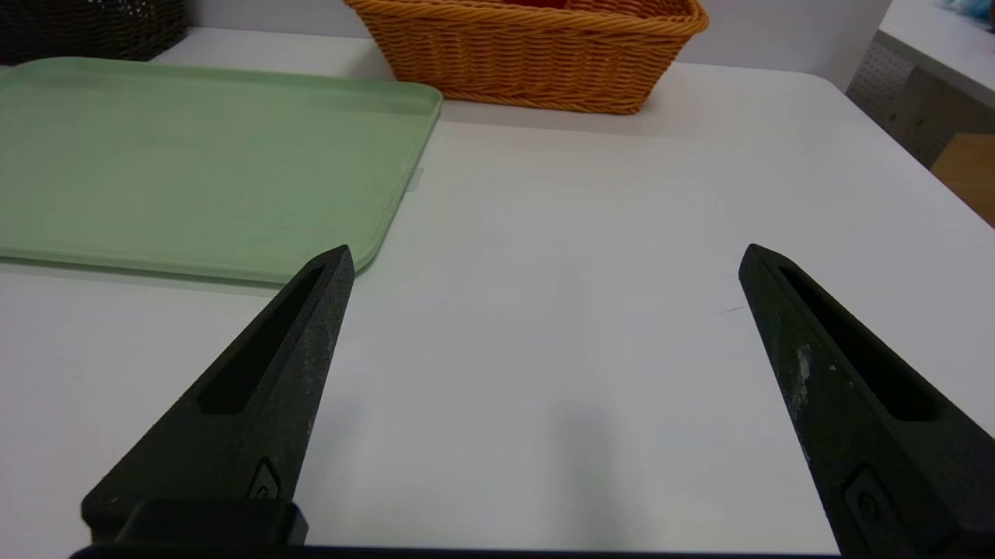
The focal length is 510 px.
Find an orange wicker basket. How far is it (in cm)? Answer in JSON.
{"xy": [578, 57], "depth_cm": 40.5}
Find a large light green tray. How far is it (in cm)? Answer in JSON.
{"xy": [202, 171], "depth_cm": 34.8}
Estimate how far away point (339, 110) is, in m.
0.430
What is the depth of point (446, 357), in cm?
23.9
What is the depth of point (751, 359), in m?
0.247
